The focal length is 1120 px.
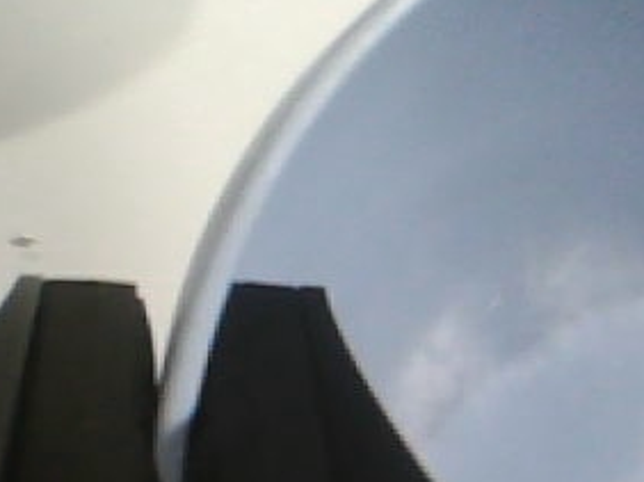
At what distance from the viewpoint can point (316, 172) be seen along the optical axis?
0.133 meters

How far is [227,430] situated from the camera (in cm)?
9.1

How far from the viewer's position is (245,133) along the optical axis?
345 mm

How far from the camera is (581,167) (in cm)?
15.9

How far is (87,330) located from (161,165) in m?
0.236

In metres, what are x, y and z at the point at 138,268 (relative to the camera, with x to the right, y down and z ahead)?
(-0.054, 0.008, 0.332)

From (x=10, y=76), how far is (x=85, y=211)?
0.047m

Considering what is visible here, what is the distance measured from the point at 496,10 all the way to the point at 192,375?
60 mm

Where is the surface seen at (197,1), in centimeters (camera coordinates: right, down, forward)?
(-3.9, -7.5, 34.6)

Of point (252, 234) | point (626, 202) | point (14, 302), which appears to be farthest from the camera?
point (626, 202)

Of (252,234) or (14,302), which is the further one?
(252,234)

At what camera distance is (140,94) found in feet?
1.108

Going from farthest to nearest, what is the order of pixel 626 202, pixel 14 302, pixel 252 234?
pixel 626 202, pixel 252 234, pixel 14 302

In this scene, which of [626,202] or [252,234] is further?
[626,202]

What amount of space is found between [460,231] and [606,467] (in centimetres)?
4.4

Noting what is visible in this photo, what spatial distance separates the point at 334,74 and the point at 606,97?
0.045m

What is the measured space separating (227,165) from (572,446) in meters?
0.190

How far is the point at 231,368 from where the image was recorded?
10.0 cm

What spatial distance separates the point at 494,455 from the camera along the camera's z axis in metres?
0.167

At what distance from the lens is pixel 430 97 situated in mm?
139

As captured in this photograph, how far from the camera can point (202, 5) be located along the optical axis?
1.136 feet

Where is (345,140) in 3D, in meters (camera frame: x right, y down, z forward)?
(0.003, -0.012, 0.134)
